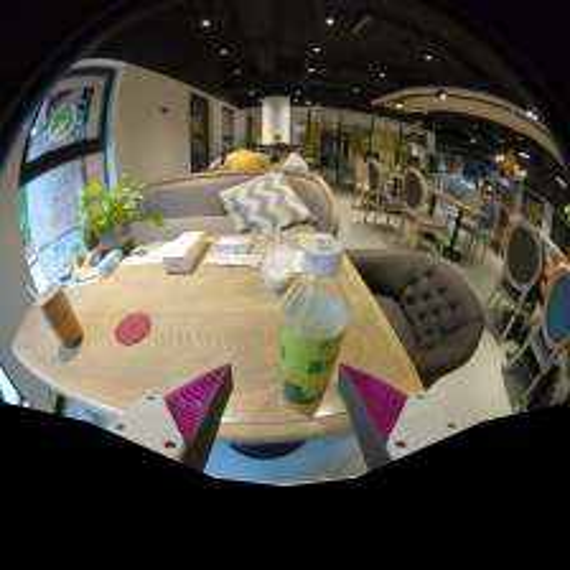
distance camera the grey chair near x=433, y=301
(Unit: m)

Looks like 0.675 m.

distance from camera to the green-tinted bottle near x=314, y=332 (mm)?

It's roughly 177 mm from the lens.

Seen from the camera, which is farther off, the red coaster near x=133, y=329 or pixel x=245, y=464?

Pixel x=245, y=464, it's more distant.

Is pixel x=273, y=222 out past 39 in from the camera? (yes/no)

Yes.

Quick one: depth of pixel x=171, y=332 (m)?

Approximately 0.365 m.

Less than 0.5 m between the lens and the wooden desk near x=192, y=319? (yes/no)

Yes.

